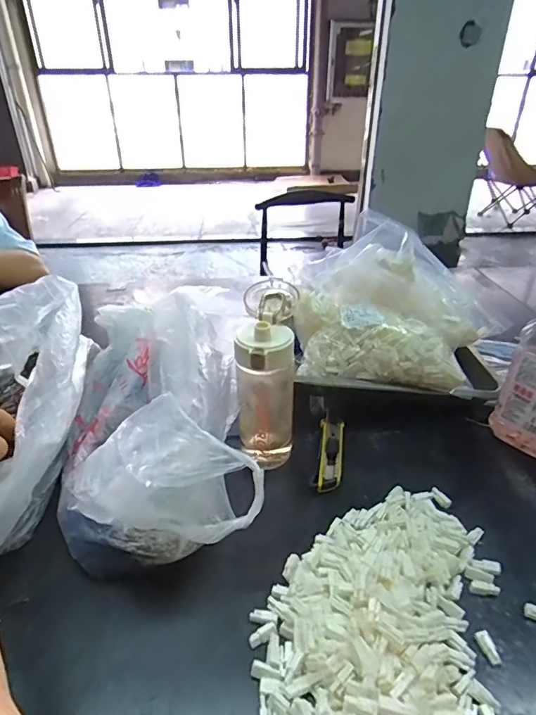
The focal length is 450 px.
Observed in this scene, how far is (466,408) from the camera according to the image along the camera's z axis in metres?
0.652

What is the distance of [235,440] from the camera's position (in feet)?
1.930

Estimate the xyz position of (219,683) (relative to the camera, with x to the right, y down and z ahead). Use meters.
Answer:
(-0.040, 0.270, 0.370)

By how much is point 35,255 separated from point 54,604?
896 millimetres

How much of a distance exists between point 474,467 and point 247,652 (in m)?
0.373

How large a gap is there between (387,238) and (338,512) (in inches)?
15.03

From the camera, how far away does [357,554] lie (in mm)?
441

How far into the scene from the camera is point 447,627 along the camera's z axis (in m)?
0.396

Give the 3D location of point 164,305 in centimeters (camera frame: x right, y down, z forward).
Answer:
(-14.3, -7.1, 61.7)

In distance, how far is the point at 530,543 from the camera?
1.571 feet

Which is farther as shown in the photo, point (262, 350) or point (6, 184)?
point (6, 184)

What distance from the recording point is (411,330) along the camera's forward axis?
59.8 centimetres

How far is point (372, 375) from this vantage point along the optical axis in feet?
1.979

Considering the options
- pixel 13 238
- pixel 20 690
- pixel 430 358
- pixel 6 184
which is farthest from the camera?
pixel 6 184

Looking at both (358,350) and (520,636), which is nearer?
(520,636)

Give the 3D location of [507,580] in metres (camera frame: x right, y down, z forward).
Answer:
(0.238, 0.221, 0.444)

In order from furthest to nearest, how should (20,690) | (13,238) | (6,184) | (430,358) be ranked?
(6,184) → (13,238) → (430,358) → (20,690)

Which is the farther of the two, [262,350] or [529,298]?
[529,298]

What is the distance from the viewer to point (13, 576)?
45.0 cm

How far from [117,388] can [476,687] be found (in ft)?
1.572

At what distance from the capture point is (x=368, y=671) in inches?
13.67

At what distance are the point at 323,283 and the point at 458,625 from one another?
0.449 meters

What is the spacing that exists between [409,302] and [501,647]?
0.414 m
